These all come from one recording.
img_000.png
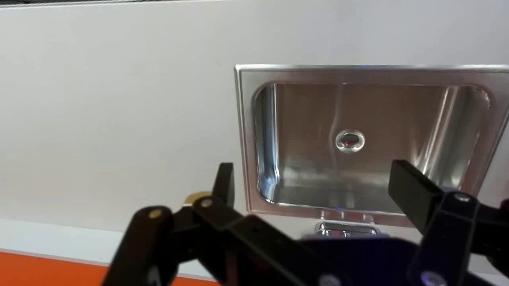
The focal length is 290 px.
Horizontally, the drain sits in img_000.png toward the right.
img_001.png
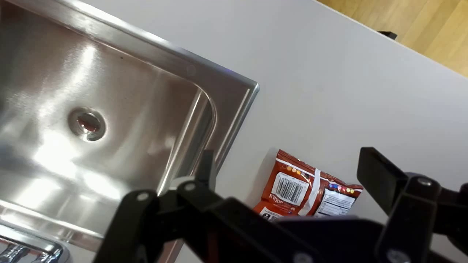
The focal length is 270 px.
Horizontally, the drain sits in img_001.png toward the left.
